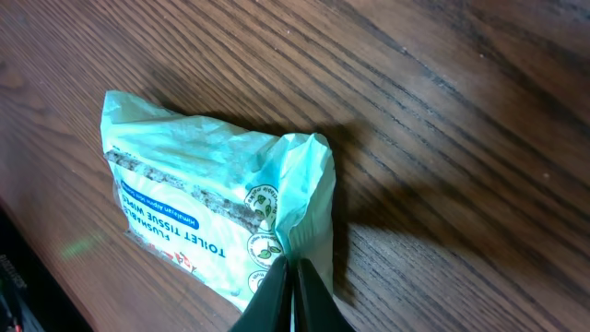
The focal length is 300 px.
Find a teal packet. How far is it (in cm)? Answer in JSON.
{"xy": [224, 187], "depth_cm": 10.2}
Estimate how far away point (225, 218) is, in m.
0.104
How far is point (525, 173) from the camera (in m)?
0.078
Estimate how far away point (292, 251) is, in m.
0.088
